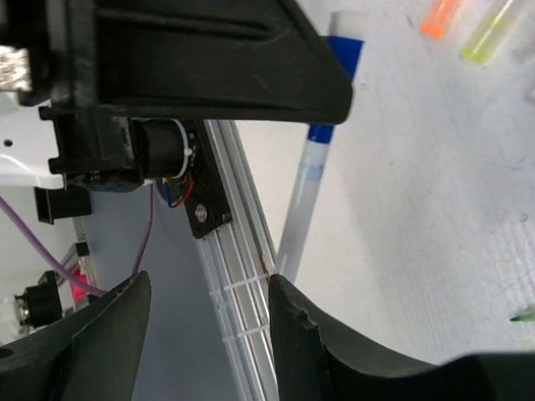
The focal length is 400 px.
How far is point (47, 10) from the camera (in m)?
0.09
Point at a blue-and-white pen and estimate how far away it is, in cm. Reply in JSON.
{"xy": [345, 38], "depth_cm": 12.1}
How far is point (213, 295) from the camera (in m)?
0.46
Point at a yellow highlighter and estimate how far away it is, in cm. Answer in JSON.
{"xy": [497, 22], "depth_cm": 19.7}
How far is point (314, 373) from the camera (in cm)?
7.8
